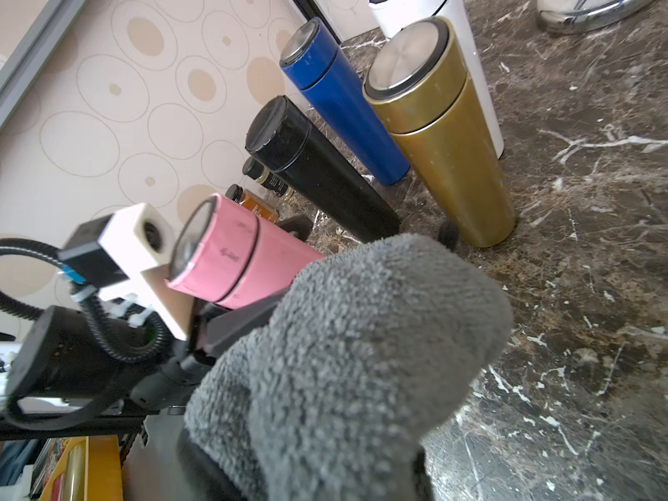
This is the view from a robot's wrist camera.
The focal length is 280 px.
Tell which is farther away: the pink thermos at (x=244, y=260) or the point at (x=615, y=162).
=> The point at (x=615, y=162).
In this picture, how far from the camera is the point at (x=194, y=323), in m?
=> 0.214 metres or so.
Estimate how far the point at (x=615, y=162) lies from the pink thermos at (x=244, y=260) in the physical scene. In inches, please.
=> Close to 14.0 inches.
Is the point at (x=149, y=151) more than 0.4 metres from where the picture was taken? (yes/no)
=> yes
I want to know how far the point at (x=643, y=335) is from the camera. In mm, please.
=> It's roughly 213 millimetres from the lens.
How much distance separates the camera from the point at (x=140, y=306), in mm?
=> It's about 211 millimetres away.
